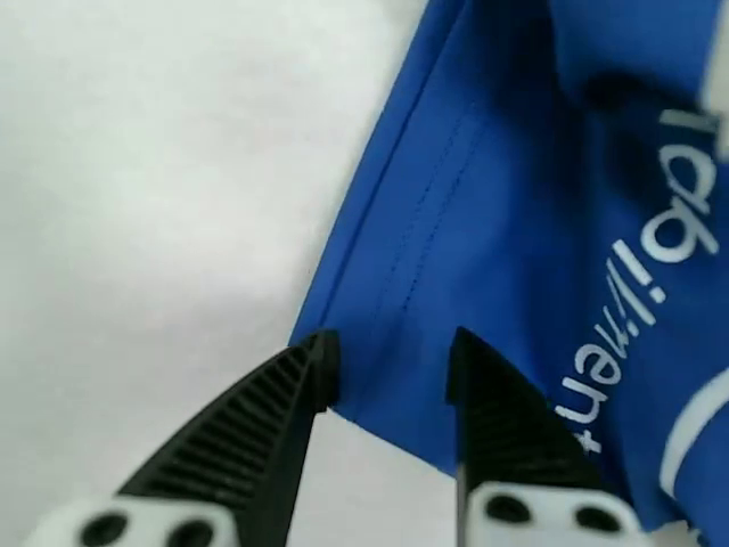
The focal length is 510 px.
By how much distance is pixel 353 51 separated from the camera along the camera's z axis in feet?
0.423

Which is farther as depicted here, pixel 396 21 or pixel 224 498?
pixel 396 21

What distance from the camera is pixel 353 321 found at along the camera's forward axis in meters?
0.145

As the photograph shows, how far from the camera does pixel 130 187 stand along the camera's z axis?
0.143m

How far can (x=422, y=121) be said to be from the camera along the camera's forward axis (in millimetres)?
133

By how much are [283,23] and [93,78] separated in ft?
0.168

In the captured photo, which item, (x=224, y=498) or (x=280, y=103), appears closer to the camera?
(x=224, y=498)

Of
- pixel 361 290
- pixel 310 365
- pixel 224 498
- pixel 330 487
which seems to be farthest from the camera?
pixel 330 487

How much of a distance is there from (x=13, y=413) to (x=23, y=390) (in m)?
0.011

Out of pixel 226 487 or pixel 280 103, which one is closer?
pixel 226 487

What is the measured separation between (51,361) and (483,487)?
0.146 m

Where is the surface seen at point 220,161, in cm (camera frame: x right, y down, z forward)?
(-3.9, -3.0, 14.0)

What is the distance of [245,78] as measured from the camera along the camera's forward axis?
0.432 feet

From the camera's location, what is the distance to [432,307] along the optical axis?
0.144 m

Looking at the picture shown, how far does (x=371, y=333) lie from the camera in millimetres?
146

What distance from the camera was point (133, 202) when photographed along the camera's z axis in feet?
0.474

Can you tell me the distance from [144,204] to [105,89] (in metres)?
0.031

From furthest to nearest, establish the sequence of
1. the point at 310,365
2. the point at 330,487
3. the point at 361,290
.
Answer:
the point at 330,487
the point at 361,290
the point at 310,365

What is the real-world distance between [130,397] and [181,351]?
0.026 metres

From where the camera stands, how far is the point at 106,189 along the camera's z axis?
14.3cm

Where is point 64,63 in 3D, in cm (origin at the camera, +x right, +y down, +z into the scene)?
(-7.6, -5.4, 13.2)

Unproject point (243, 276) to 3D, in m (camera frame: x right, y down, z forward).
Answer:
(-0.036, 0.001, 0.152)
